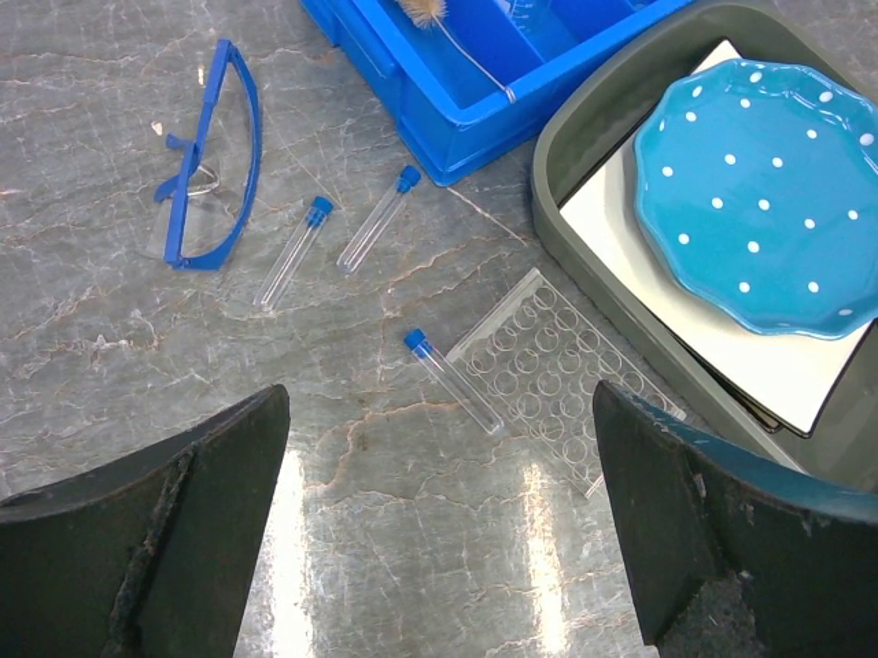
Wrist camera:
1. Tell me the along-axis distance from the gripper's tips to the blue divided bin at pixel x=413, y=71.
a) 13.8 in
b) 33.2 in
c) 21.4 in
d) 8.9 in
d
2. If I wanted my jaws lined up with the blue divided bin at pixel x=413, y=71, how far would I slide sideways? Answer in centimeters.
1.7 cm to the left
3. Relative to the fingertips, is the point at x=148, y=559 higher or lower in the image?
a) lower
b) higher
a
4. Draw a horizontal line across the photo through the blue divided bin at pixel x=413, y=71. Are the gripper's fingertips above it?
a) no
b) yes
a
